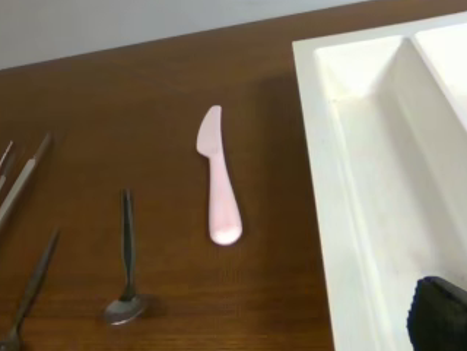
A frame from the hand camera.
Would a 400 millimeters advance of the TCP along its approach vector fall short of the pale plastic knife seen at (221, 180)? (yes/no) No
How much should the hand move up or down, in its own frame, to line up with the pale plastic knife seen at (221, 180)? 113 millimeters down
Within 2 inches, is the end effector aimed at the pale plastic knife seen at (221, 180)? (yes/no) No
